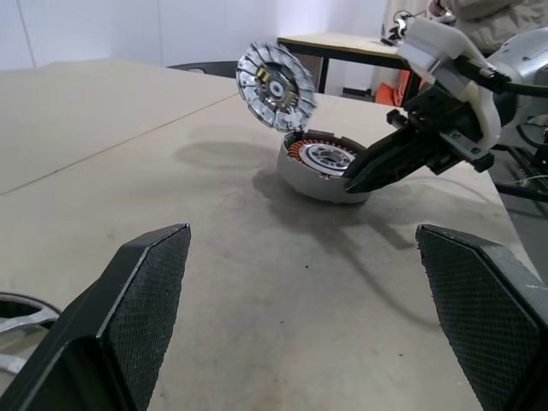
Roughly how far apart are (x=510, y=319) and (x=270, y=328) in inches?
4.99

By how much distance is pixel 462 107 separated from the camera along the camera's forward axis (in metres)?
0.226

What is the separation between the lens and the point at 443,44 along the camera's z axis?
0.190m

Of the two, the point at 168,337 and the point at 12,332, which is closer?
the point at 168,337

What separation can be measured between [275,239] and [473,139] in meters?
0.157

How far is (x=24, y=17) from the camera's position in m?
0.608

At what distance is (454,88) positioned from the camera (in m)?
0.206

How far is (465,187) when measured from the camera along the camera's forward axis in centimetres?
34.4

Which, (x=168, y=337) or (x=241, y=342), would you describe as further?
(x=241, y=342)

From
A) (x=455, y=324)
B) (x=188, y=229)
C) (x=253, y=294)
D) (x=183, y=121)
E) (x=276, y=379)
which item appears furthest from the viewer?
(x=183, y=121)

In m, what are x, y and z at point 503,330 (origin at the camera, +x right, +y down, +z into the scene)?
(0.044, 0.024, 0.065)

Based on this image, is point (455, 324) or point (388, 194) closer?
point (455, 324)

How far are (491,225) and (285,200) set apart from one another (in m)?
0.175

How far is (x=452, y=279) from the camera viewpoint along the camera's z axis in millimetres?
84

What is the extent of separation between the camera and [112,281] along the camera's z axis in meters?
0.065

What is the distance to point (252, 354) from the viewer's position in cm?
15.9

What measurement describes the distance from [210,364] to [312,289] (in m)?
0.073

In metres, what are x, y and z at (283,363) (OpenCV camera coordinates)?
(0.004, 0.074, 0.157)

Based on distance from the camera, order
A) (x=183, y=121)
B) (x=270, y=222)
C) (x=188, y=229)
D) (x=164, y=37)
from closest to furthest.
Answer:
(x=188, y=229)
(x=270, y=222)
(x=183, y=121)
(x=164, y=37)

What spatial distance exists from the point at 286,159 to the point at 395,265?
0.122 metres

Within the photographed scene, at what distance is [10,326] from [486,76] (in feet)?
0.882

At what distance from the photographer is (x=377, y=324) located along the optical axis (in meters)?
0.181

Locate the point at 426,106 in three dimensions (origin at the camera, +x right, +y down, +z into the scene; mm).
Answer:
(109, -72, 239)
